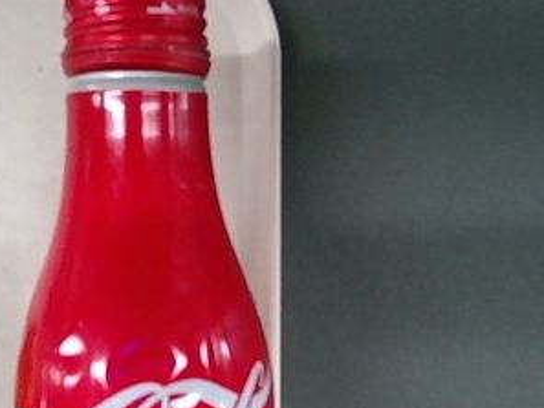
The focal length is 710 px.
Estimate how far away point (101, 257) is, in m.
0.122
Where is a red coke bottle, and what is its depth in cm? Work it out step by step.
Position in the image: (147, 392)
Edge pixels: (28, 325), (261, 325)
Span in pixels = 261 - 28 = 233 px
Actual span ≈ 4.2 cm
Depth = focal length · actual span / span in pixels = 710 · 4.2 / 233 = 12.8 cm
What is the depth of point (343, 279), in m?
0.199
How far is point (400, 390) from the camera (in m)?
0.201
